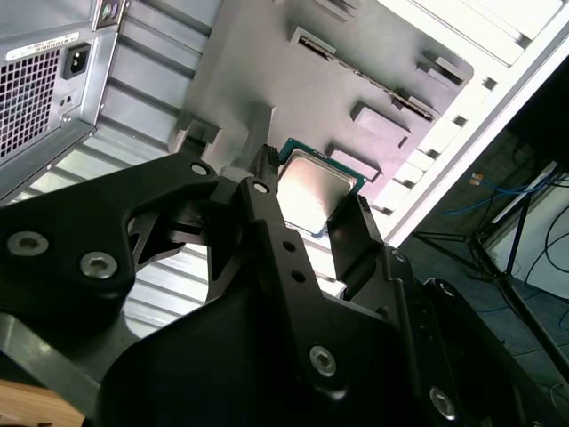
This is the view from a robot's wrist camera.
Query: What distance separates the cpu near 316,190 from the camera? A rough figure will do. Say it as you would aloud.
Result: six inches
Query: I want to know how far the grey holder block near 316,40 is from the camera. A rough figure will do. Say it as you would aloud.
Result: eleven inches
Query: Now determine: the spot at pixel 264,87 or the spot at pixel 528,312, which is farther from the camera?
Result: the spot at pixel 528,312
